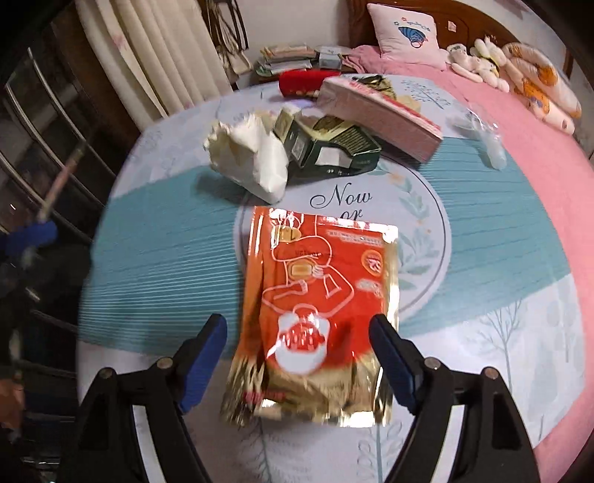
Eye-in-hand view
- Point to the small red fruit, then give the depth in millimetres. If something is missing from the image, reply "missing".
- missing
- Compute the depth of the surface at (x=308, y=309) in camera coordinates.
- About 133 millimeters from the camera.
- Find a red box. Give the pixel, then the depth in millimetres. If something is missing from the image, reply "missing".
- (x=300, y=83), 271 millimeters
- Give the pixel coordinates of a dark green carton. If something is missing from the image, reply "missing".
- (x=334, y=148)
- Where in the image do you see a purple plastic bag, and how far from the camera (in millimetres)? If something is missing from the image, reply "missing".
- missing
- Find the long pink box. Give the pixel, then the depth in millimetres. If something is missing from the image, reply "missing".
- (x=378, y=107), 180 millimeters
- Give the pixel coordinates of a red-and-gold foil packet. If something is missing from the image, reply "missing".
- (x=319, y=308)
